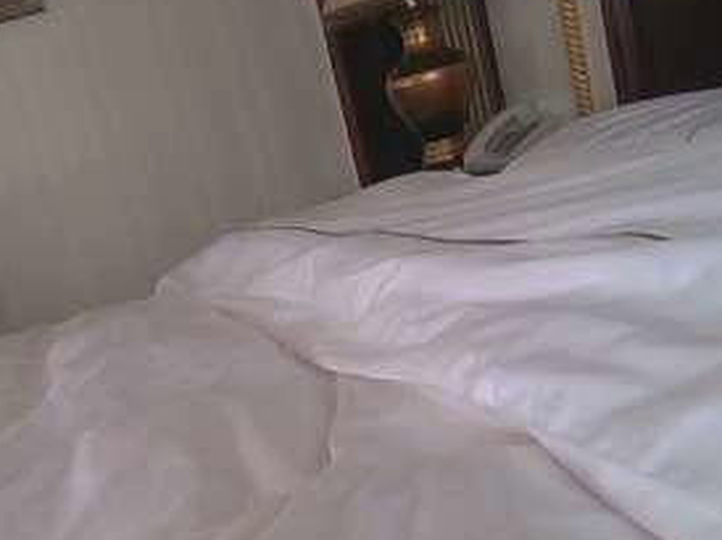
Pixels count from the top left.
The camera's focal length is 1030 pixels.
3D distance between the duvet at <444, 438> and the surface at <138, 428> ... 27.5 cm
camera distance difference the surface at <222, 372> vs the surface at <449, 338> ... 20.9 cm
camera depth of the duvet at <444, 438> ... 63.3 cm
